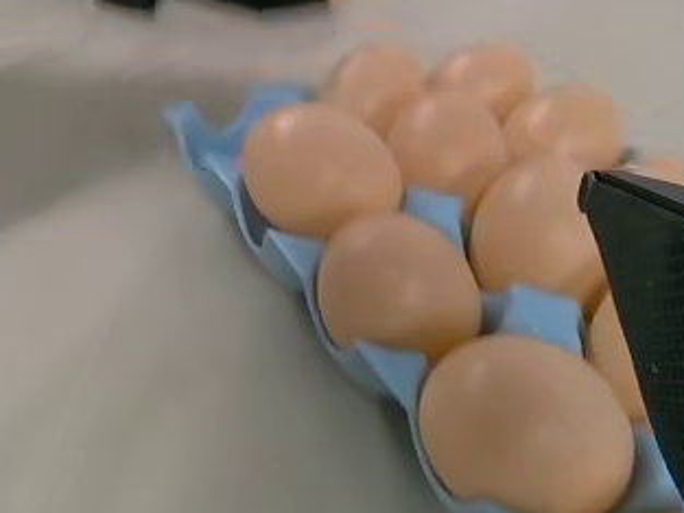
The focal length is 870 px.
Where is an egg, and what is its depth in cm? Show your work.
Pixel: (527, 431)
Edge pixels: (420, 397), (633, 456)
Span in pixels = √((633 − 420)² + (456 − 397)²) = 221 px
Real span ≈ 4.6 cm
Depth = focal length × real span ÷ span in pixels = 870 × 4.6 ÷ 221 = 18.1 cm
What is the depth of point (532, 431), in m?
0.182
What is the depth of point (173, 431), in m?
0.223
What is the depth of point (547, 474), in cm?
18.0
